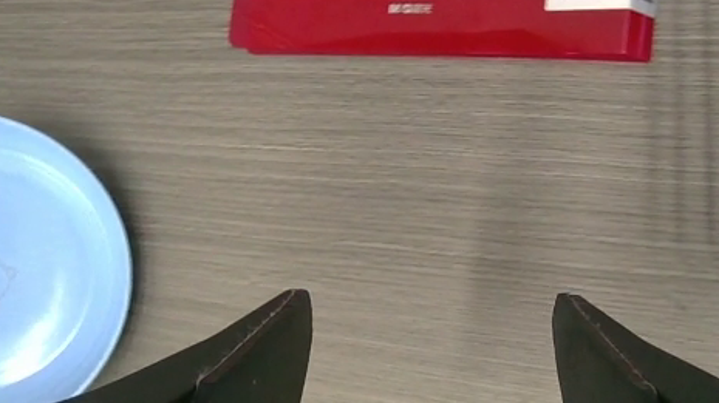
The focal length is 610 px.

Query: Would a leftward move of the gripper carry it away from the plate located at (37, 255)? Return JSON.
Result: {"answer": false}
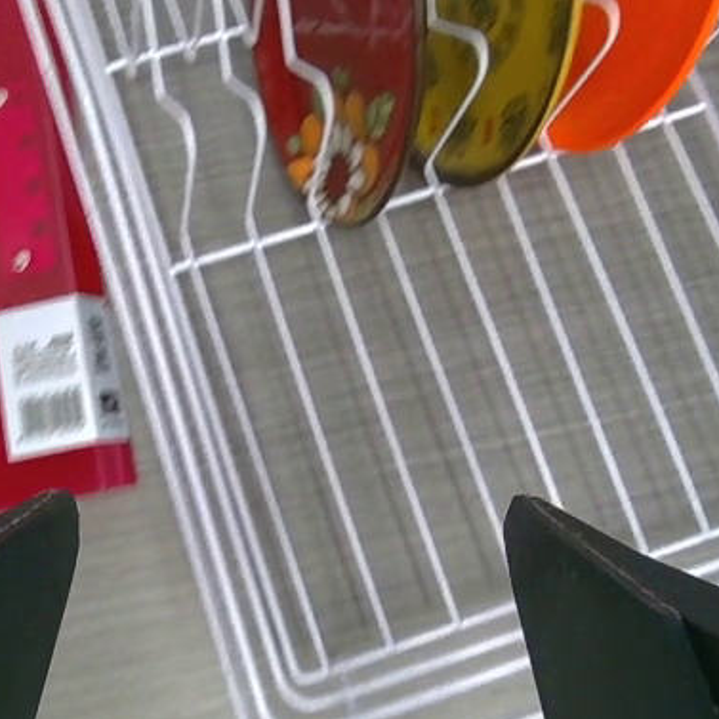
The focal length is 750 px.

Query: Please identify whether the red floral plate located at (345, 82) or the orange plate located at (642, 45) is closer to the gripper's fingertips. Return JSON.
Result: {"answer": "red floral plate"}
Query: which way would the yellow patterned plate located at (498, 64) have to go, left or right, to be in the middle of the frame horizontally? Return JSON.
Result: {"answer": "left"}
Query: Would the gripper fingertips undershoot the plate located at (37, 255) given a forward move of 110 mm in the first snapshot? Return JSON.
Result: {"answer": true}
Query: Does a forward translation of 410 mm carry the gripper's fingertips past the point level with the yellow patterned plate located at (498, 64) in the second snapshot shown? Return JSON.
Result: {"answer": true}
